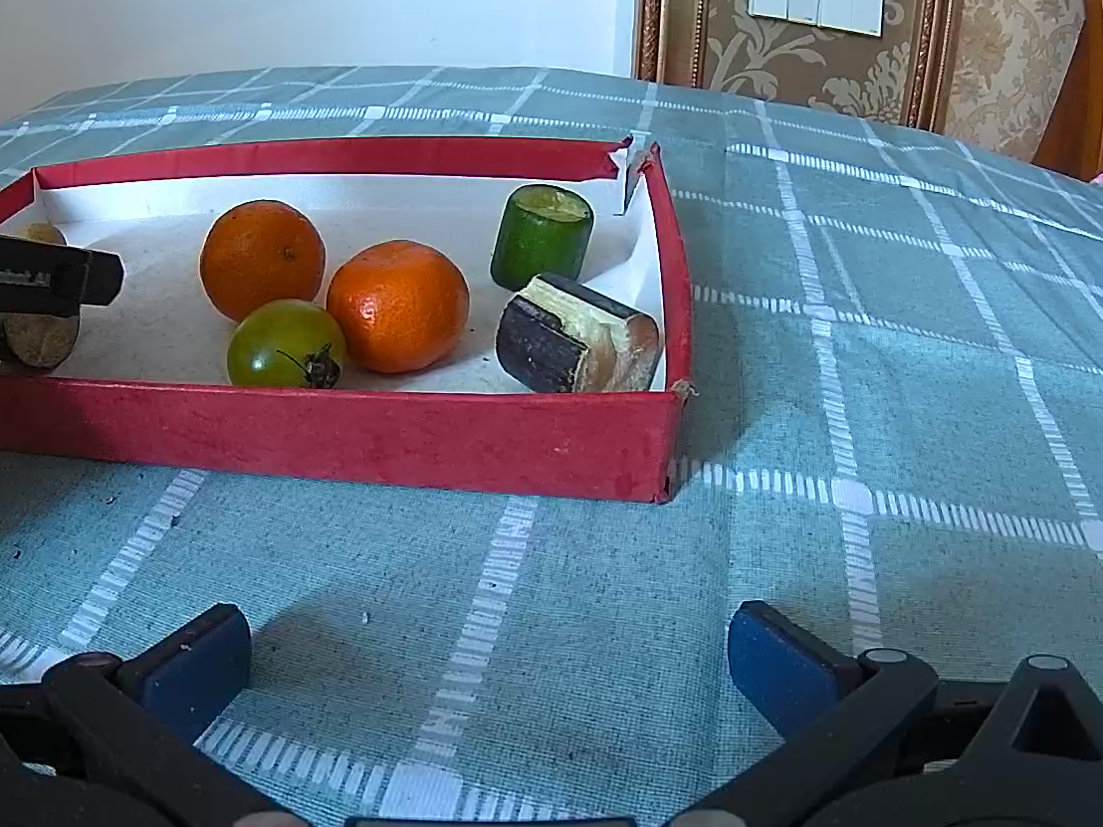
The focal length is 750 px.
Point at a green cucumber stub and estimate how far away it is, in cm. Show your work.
Location: (545, 231)
Opposite edges: (498, 229), (585, 251)
Size in the image = √((585 − 498)² + (251 − 229)²) = 90 px
Actual size ≈ 3.2 cm
Distance from the camera = focal length × actual size / size in the image = 750 × 3.2 / 90 = 26.7 cm
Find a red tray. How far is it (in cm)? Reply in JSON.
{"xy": [511, 442], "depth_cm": 17.6}
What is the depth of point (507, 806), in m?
0.12
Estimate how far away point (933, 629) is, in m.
0.15
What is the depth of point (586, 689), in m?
0.15
